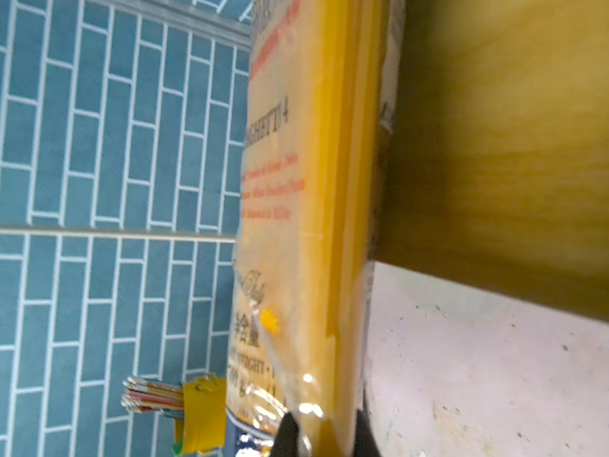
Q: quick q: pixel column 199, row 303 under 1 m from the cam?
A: yep
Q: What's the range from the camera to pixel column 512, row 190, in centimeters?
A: 7.3 cm
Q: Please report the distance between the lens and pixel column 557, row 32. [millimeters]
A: 67 mm
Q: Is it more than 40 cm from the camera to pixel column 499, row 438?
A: nope
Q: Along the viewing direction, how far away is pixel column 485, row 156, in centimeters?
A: 7.9 cm
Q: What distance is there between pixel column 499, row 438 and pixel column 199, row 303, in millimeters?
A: 554 mm
